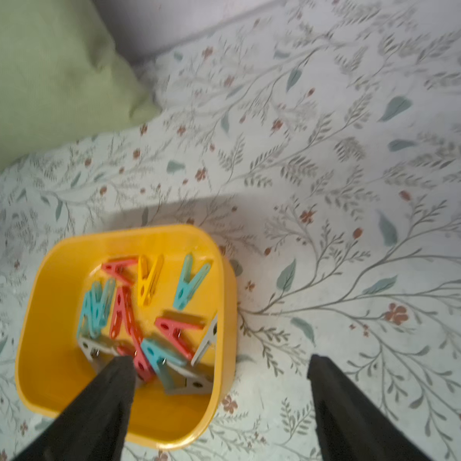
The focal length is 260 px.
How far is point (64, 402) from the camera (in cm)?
26.5
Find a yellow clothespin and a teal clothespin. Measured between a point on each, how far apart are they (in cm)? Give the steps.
Yellow clothespin: pixel (147, 276), depth ≈ 32.1 cm
Teal clothespin: pixel (158, 354), depth ≈ 27.5 cm
Gap across the image ≈ 7.4 cm
Depth gap = 32.1 - 27.5 = 4.6 cm
Straight-line distance = √(gap across the image² + depth gap²) = √(7.4² + 4.6²) = 8.7 cm
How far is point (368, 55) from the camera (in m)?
0.284
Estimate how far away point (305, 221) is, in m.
0.261
